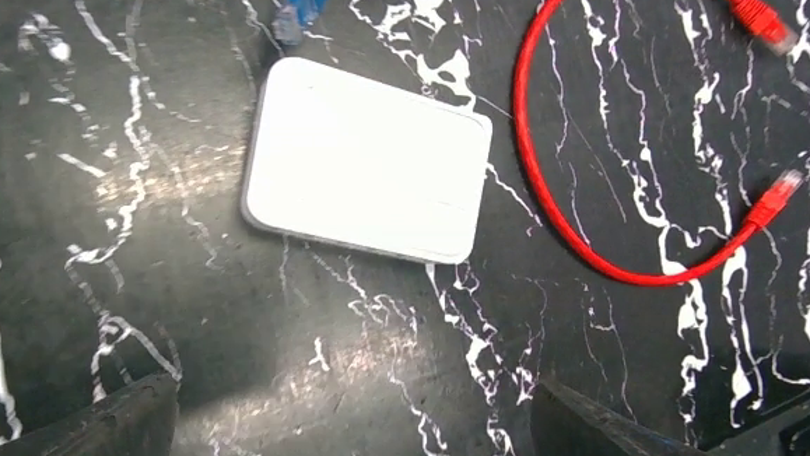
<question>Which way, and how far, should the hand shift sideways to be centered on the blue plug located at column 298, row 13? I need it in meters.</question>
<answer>left 0.02m</answer>
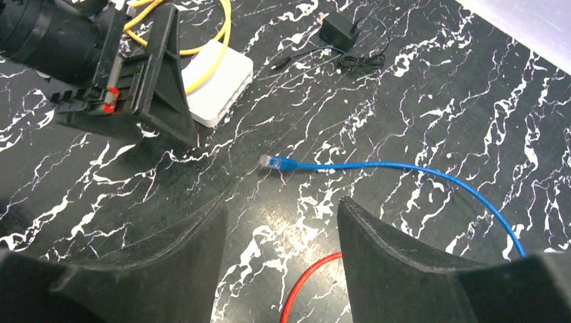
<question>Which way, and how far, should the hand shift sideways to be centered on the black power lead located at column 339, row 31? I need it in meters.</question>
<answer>right 0.09m</answer>
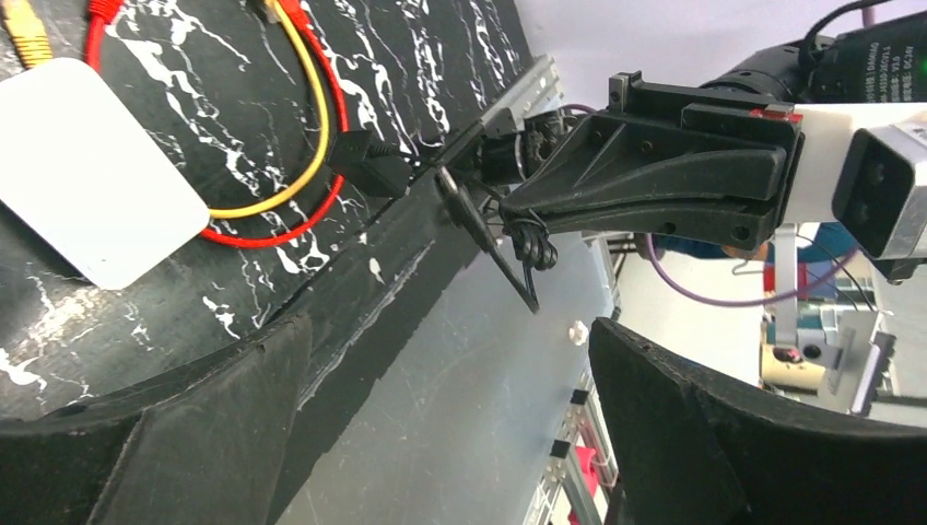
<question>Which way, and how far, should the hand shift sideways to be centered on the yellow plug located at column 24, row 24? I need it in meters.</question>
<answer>left 0.21m</answer>
